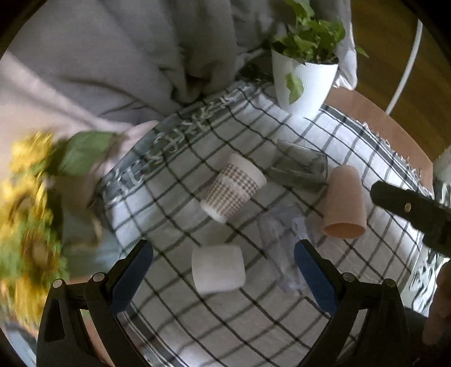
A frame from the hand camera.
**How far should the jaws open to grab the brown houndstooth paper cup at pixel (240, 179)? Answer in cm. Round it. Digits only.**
6

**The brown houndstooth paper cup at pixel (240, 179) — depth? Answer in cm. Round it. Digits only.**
24

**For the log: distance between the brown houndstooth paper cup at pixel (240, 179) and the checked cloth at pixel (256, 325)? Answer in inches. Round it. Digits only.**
9

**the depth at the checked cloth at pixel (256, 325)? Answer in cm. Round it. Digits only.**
21

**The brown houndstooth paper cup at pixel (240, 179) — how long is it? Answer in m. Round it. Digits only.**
0.10

